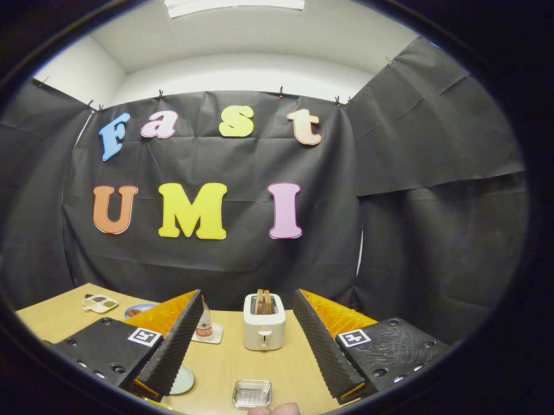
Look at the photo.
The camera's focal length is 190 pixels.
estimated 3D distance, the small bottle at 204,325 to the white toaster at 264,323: 0.19 m
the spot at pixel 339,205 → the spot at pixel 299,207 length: 0.20 m
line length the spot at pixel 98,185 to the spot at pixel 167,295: 0.79 m
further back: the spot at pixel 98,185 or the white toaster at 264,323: The spot at pixel 98,185
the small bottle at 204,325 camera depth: 0.42 m
